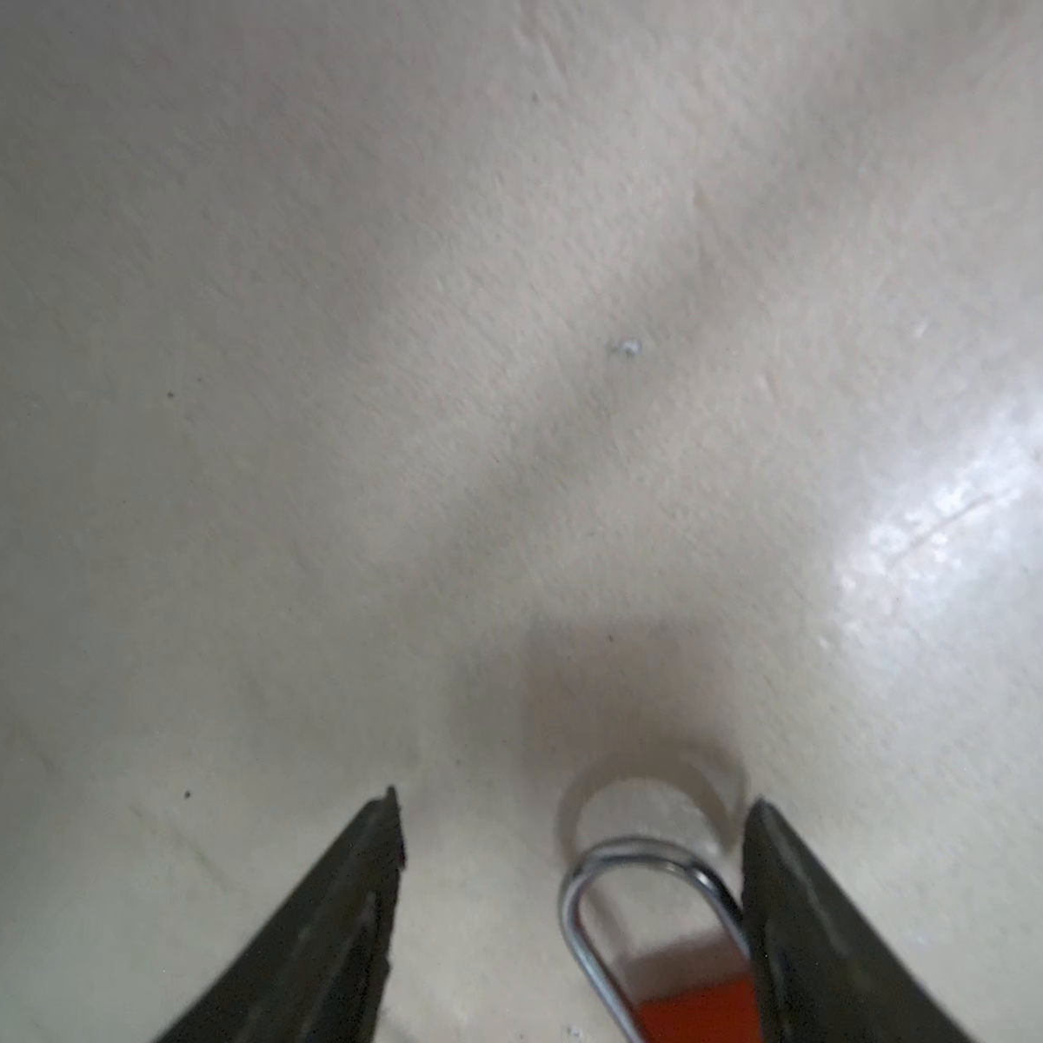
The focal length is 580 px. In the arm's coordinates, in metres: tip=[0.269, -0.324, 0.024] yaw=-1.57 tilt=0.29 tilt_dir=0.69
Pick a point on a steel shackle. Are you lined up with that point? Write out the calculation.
Steel shackle: pixel (650, 872)
Spot straight below the gripper: (577, 792)
Error right in the image: about 0.013 m
Error up in the image: about -0.015 m
Image right, in the arm's axes = (cos(yaw), sin(yaw)) = (cos(-1.57), sin(-1.57)) = (0.001, -1.000)
Image up, in the arm's axes = (-sin(yaw), cos(yaw)) = (1.000, 0.001)
Move = error right * image right + error up * image up = 0.013 * (0.001, -1.000) + (-0.015) * (1.000, 0.001) = (-0.015, -0.013) m
Target = tip + move = (0.269, -0.324) + (-0.015, -0.013) = (0.254, -0.337) m
Distance to move = sqrt((-0.015)^2 + (-0.013)^2) = 0.01985 m
Lined up (within 0.02 m)? 0.01985 < 0.02, so yes
